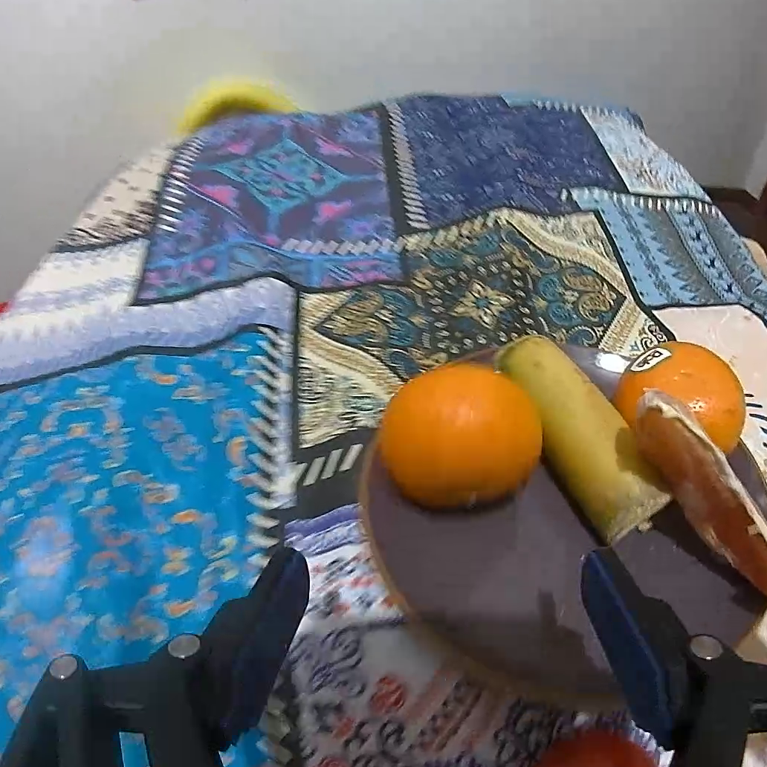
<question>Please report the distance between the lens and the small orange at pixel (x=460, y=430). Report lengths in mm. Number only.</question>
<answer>161</answer>
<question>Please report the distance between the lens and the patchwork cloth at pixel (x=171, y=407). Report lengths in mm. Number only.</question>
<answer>214</answer>
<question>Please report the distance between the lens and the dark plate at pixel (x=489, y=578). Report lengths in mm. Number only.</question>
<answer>173</answer>
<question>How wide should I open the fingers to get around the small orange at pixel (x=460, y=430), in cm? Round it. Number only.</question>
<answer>6</answer>
